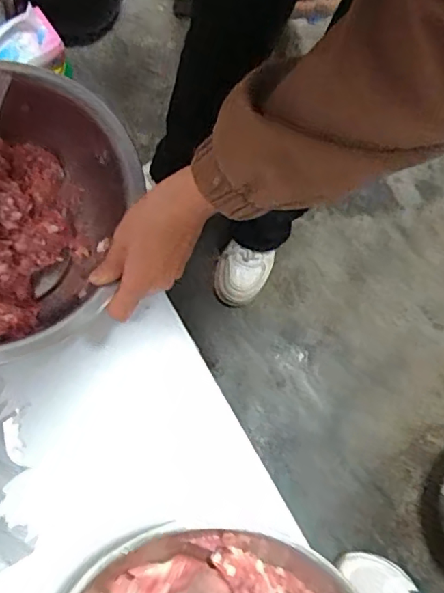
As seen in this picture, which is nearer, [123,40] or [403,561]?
[403,561]

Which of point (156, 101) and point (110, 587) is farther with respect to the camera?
point (156, 101)

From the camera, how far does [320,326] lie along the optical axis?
1047 mm

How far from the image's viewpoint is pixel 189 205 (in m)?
0.39

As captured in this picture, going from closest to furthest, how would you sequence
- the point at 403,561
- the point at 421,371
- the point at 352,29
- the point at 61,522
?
1. the point at 352,29
2. the point at 61,522
3. the point at 403,561
4. the point at 421,371

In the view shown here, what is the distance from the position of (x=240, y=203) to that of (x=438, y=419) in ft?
2.70

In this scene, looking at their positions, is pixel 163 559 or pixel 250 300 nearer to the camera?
pixel 163 559

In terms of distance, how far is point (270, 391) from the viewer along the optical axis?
98.9cm

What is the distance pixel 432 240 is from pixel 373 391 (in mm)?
334

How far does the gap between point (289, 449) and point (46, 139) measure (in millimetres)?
680

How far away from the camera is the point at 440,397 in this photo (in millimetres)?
1044

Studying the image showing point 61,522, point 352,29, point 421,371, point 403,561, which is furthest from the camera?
point 421,371

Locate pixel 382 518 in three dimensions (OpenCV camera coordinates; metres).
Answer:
(0.270, 0.384, 0.970)

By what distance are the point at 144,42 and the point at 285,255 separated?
0.58 metres

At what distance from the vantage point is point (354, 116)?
298 millimetres

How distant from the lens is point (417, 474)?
1.00 meters

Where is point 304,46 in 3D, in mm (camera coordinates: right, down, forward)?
(168, -529, 1134)

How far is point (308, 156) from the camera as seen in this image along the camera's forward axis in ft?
1.05

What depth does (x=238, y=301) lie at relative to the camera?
992 mm

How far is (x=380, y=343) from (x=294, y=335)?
0.530 ft

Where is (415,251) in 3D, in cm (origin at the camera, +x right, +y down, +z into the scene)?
(37.5, -9.0, 110.7)

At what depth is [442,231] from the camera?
44.28 inches

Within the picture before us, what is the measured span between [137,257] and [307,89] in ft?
0.54
